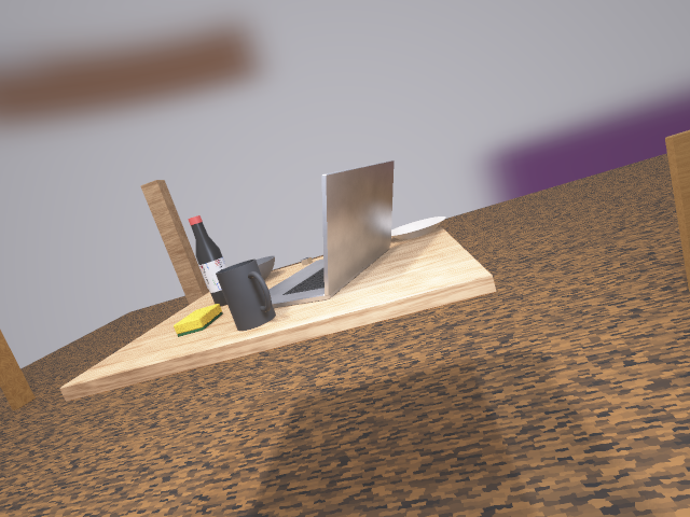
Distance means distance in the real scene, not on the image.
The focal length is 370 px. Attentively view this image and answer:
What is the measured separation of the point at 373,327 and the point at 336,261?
155.9cm

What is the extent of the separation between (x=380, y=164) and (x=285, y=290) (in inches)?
13.78

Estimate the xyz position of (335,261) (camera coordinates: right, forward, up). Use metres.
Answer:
(-0.017, 0.681, -0.005)

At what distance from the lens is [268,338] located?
60.2 centimetres

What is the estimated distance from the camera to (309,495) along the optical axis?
1.08 metres

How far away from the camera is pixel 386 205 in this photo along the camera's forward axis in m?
0.90

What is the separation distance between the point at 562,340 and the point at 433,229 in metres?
0.84

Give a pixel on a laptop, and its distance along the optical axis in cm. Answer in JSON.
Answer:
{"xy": [345, 234], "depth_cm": 70.4}

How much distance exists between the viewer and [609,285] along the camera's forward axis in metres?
1.76

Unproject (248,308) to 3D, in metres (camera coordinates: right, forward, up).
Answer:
(-0.168, 0.644, -0.087)

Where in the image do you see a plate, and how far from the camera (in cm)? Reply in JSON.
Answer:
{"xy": [415, 227], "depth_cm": 112.0}

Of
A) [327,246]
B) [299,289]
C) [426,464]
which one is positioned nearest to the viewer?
[327,246]

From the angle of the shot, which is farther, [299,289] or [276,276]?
[276,276]

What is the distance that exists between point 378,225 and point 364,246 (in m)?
0.09

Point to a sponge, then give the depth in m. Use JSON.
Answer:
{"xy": [197, 320], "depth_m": 0.747}

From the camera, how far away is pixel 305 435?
1.37 metres

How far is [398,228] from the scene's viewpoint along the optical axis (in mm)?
1131

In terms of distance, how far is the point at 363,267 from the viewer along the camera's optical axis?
0.82 metres

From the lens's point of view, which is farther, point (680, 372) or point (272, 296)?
point (680, 372)

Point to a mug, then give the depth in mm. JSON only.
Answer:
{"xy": [246, 295], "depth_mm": 641}

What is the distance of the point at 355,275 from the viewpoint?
2.547 ft
